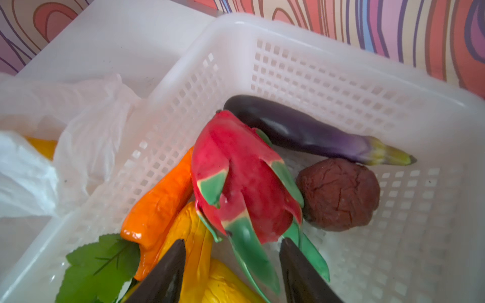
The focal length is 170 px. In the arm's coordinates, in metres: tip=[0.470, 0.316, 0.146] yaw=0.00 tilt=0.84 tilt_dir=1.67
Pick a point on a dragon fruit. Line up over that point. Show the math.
Dragon fruit: pixel (241, 178)
Where the gripper would land: (235, 241)
Gap right in the picture ≈ 0.006 m
Gap up in the picture ≈ 0.042 m
Picture right, in the arm's axes = (cos(yaw), sin(yaw)) = (cos(0.00), sin(0.00)) = (1.000, 0.000)
Picture up, in the arm's axes = (-sin(yaw), cos(yaw)) = (0.000, 1.000)
Move = gap right * picture right + gap up * picture up = 0.006 * (1.000, 0.000) + 0.042 * (0.000, 1.000) = (0.006, 0.042) m
Goal = tip + move = (0.470, 0.316) + (0.006, 0.042) = (0.476, 0.358) m
Length of the move = sqrt(0.006^2 + 0.042^2) = 0.042 m
Lined up to begin with (within 0.02 m)? 0.042 >= 0.02, so no
